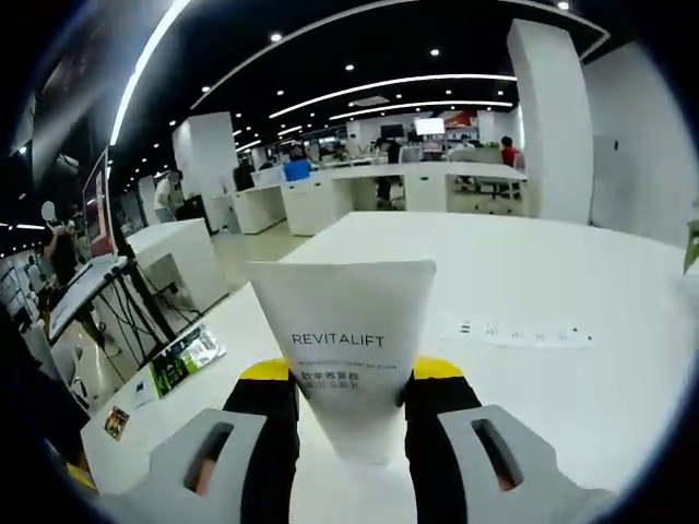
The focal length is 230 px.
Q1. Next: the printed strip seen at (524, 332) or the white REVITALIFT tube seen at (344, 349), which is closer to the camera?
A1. white REVITALIFT tube

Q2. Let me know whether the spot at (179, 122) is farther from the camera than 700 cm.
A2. No.

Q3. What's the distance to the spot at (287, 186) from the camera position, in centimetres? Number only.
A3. 262.9

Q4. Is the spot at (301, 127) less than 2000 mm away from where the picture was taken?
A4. No.

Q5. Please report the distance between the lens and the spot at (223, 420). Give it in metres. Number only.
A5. 0.050

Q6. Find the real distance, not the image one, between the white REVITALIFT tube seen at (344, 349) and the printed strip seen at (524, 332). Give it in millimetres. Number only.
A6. 323

